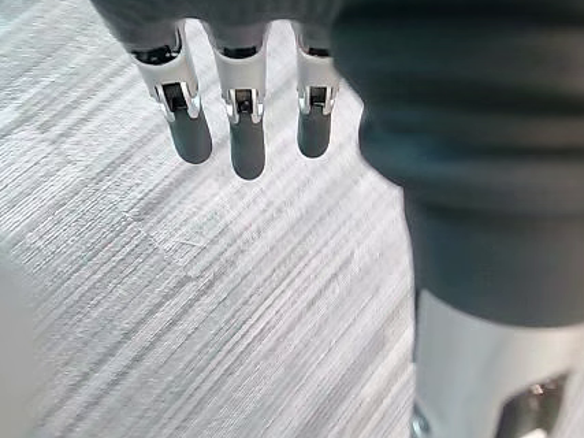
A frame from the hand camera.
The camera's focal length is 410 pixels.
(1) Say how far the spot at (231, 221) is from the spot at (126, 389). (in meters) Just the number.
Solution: 0.250
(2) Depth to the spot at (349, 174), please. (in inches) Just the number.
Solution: 26.2
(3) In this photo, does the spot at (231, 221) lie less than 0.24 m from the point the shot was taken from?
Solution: No
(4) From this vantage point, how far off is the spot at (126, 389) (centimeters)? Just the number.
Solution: 48.5
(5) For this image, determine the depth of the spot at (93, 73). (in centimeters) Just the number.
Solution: 51.5
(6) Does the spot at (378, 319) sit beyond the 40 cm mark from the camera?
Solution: Yes
